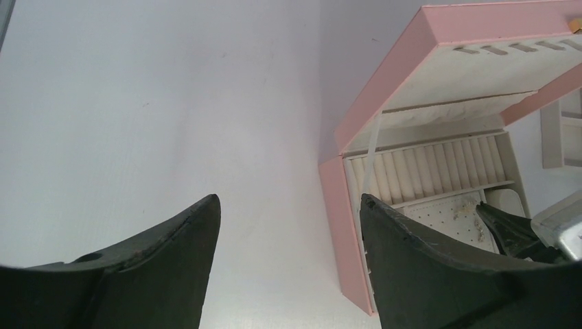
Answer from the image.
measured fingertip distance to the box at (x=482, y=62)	0.188 m
